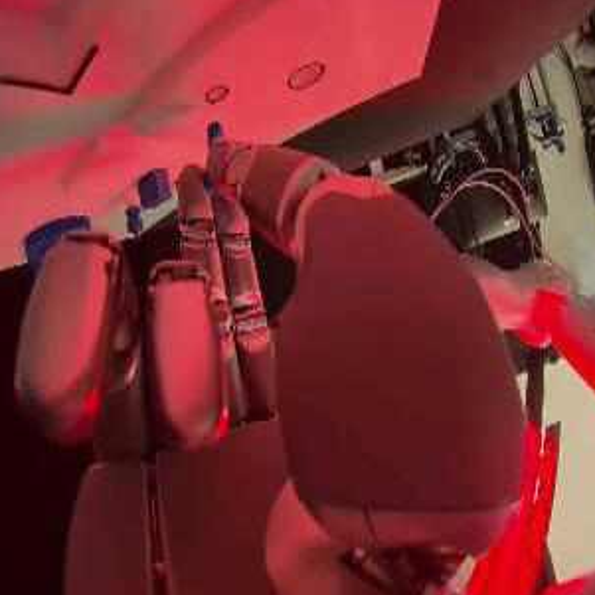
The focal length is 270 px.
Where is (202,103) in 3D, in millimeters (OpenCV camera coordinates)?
(-48, -78, 114)

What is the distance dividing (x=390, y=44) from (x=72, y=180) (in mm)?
211

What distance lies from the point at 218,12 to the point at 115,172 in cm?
11.6

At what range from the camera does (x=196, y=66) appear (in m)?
0.09

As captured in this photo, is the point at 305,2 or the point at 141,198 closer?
the point at 305,2

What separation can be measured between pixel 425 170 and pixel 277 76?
1.47 meters

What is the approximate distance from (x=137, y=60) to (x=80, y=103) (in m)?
0.03

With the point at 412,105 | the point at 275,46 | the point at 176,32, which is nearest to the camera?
the point at 176,32

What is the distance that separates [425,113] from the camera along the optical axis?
31.4cm

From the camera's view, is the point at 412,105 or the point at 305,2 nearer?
the point at 305,2

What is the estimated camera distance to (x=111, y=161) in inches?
4.90

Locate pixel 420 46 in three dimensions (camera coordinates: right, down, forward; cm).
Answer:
(8.7, -13.7, 13.9)

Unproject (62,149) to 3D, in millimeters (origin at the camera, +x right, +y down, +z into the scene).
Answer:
(-117, -55, 91)

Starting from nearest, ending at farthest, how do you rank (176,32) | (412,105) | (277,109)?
(176,32) < (277,109) < (412,105)

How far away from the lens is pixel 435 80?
20.4 cm

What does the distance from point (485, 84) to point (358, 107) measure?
0.665 ft

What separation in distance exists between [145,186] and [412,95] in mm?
265

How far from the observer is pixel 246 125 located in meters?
0.16

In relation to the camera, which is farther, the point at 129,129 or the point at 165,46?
the point at 129,129

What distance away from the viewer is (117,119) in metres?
0.10

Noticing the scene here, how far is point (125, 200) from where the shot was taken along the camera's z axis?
0.19m

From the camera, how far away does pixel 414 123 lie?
0.35m

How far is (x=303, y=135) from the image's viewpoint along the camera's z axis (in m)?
0.24
